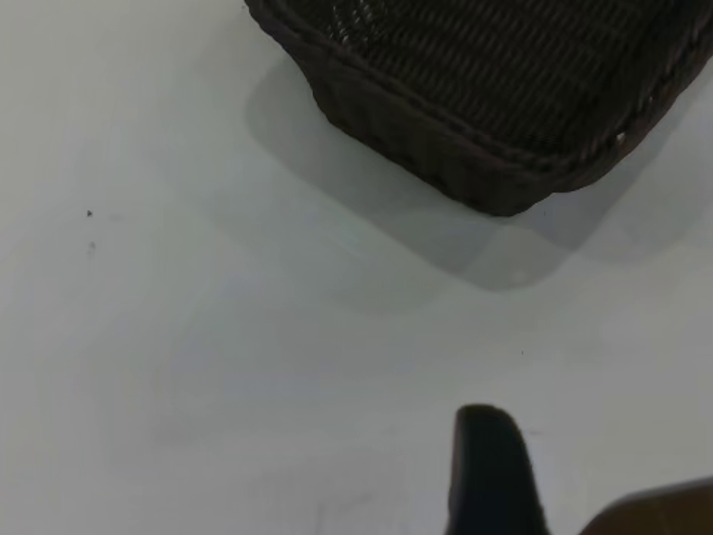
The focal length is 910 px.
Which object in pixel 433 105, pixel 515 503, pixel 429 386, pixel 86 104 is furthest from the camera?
pixel 86 104

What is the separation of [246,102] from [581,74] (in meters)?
0.189

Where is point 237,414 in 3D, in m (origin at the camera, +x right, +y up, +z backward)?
(-0.057, -0.071, -0.438)

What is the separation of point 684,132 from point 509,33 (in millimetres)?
110

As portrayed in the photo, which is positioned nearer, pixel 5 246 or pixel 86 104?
pixel 5 246

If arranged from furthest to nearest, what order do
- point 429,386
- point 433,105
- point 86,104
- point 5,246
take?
point 86,104 → point 5,246 → point 429,386 → point 433,105

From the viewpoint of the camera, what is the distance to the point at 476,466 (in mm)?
106

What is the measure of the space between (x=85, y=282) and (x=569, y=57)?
0.292 m

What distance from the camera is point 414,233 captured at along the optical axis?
0.482 m

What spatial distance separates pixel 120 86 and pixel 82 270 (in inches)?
4.78

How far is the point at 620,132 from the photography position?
389 mm

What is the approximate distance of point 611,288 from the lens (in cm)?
46.5

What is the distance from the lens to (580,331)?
45.4 cm

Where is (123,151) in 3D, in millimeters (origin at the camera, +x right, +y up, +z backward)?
(-132, 66, -511)

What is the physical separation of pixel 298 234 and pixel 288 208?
18 mm

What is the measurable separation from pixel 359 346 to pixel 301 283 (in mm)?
46

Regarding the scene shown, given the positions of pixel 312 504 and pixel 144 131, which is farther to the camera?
pixel 144 131

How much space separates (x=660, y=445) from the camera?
1.397 feet

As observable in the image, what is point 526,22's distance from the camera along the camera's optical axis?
1.713ft

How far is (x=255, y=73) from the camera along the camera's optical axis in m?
0.534

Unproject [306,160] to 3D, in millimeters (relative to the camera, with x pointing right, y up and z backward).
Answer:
(-28, 60, -505)

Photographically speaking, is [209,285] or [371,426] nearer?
[371,426]

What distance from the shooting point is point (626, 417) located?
1.419ft
